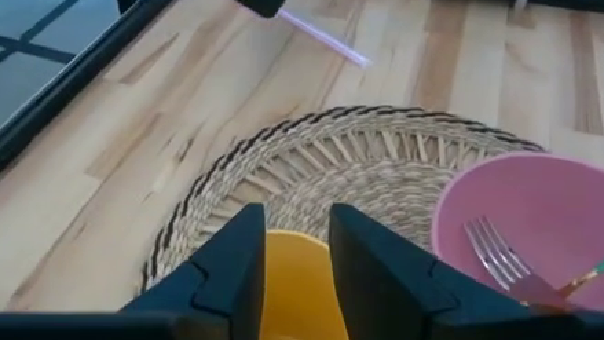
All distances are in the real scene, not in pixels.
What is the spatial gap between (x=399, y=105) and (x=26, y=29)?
222.2 centimetres

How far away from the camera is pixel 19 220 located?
34.1cm

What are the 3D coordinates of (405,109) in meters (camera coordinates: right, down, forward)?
(0.096, -0.058, 0.430)

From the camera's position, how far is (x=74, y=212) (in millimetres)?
348

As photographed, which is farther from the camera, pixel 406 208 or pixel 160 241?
pixel 406 208

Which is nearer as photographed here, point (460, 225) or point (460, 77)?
point (460, 225)

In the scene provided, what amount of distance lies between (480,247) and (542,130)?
177 mm

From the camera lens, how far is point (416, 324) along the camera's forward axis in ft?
0.210

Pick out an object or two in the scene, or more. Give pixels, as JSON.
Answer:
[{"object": "yellow cup", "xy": [289, 309]}]

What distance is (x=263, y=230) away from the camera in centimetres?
9.2

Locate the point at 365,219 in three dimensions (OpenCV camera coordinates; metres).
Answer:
(0.013, 0.010, 0.098)

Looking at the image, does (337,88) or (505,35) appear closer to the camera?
(337,88)

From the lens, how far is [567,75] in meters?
0.481

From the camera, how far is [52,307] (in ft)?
0.972

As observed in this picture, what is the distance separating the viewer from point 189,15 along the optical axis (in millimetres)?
549

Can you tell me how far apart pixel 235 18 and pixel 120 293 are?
36.9 cm

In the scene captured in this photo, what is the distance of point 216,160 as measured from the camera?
386 millimetres

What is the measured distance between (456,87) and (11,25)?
2.337 m
